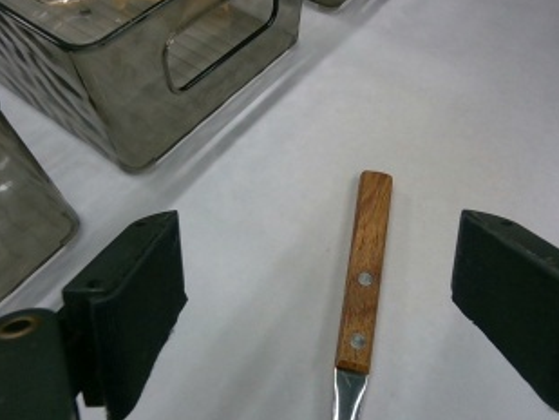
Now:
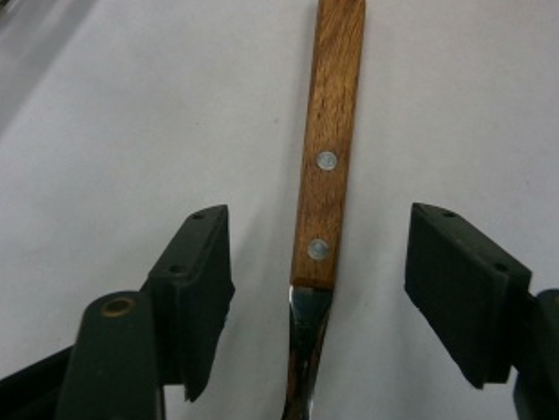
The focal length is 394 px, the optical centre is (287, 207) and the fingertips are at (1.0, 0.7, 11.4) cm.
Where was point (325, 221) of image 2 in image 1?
[363, 321]
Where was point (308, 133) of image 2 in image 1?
[351, 259]
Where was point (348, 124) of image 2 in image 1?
[380, 255]
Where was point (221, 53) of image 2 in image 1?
[292, 201]
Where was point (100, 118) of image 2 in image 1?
[205, 236]
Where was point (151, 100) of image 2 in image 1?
[241, 227]
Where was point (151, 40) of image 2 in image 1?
[246, 189]
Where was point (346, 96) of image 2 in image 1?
[379, 237]
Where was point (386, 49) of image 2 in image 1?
[406, 210]
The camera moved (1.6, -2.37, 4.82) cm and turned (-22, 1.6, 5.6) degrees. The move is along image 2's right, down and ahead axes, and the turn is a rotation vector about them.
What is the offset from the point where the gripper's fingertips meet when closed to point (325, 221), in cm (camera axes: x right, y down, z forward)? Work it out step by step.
Match in image 1: (363, 321)
Lens distortion: small
Corrected for the turn = (363, 321) rotated by (22, -1.6, -5.6) degrees = (352, 159)
Disparity in y = 159 − 221 = -62 px
Pixels from centre = 159 − 207 = -48 px
Depth = (focal length × move down − pixels from centre × move ahead) ÷ disparity = (394 × (-2.37) − (-48) × 4.82) ÷ (-62) = (-933.78 − (-231.36)) ÷ (-62) = -702.42 ÷ (-62) = 11.3 cm
Right of the camera = (x − centre x) × depth ÷ focal length = (325 − 287) × 11.3 ÷ 394 = 1.1 cm
Down from the camera = (y − centre y) × depth ÷ focal length = (221 − 207) × 11.3 ÷ 394 = 0.4 cm
Offset = (right, down, depth) − fingertips = (1.1, 0.4, 11.3) − (1.0, 0.7, 11.4) = (0.1, -0.3, -0.1) cm
Between the fingers? yes
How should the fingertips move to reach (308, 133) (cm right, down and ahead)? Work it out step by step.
Match in image 1: (351, 259)
Lens distortion: small
Corrected for the turn = (351, 259) rotated by (22, -1.6, -5.6) degrees = (338, 99)
Disparity in y = 99 − 133 = -34 px
Pixels from centre = 99 − 207 = -108 px
Depth = (focal length × move down − pixels from centre × move ahead) ÷ disparity = (394 × (-2.37) − (-108) × 4.82) ÷ (-34) = (-933.78 − (-520.56)) ÷ (-34) = -413.22 ÷ (-34) = 12.2 cm
Right of the camera = (x − centre x) × depth ÷ focal length = (308 − 287) × 12.2 ÷ 394 = 0.7 cm
Down from the camera = (y − centre y) × depth ÷ focal length = (133 − 207) × 12.2 ÷ 394 = -2.3 cm
Offset = (right, down, depth) − fingertips = (0.7, -2.3, 12.2) − (1.0, 0.7, 11.4) = (-0.3, -3.0, 0.8) cm
Between the fingers? no
